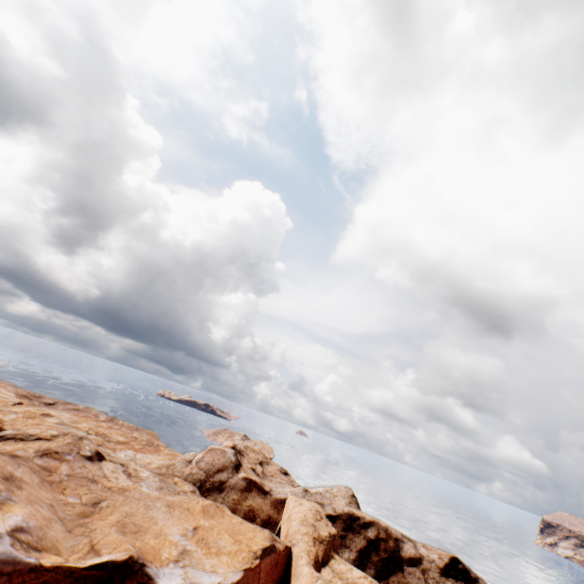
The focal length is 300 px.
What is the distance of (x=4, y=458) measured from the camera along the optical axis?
1737 centimetres

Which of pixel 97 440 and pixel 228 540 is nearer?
pixel 228 540

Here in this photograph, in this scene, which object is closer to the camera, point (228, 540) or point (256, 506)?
point (228, 540)

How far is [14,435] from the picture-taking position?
76.4 feet

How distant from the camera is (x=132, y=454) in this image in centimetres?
4103

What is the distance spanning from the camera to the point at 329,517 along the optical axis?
3723 centimetres

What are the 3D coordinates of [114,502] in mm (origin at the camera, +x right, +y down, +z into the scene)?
(-13463, 16020, 22627)

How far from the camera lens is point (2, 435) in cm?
2289

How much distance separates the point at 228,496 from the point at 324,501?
12549 millimetres

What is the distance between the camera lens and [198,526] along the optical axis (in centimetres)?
2295

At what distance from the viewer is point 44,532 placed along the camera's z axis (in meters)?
15.2

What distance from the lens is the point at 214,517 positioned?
25.5 meters

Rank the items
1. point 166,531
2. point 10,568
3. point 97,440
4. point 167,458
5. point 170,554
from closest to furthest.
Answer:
1. point 10,568
2. point 170,554
3. point 166,531
4. point 97,440
5. point 167,458

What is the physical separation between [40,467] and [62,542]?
24.7ft

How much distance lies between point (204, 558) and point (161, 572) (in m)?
4.11

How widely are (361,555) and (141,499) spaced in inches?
1048

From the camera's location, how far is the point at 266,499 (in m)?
37.5

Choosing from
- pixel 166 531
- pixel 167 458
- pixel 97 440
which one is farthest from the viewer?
pixel 167 458

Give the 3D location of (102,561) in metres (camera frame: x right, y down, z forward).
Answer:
(-9.39, 13.38, 14.74)

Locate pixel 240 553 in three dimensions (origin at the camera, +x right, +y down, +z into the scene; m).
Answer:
(-3.74, 18.73, 21.43)

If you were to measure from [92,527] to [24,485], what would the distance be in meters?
4.82

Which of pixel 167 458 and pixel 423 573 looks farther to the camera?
pixel 167 458

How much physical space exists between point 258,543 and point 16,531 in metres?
15.9
